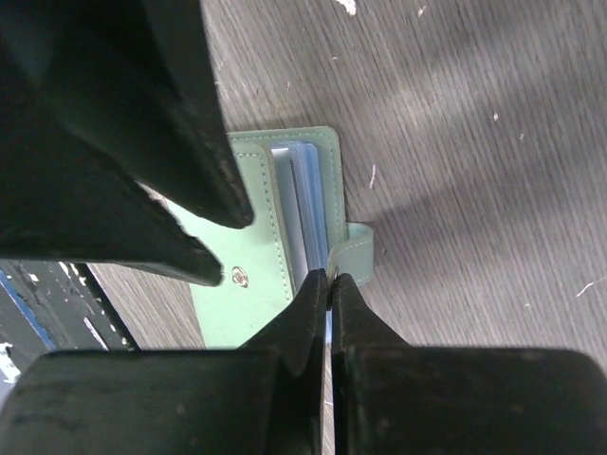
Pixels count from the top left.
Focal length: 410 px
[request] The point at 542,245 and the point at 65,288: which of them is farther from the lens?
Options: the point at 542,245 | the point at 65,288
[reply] the point at 65,288
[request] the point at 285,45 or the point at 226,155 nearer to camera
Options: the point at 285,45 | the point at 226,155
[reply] the point at 226,155
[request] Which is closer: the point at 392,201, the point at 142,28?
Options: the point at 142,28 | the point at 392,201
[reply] the point at 142,28
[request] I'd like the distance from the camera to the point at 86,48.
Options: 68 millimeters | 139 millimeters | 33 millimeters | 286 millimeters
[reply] 68 millimeters
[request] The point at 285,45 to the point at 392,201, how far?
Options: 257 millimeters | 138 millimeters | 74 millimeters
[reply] 74 millimeters
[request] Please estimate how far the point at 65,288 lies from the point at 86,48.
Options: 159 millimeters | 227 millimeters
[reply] 227 millimeters
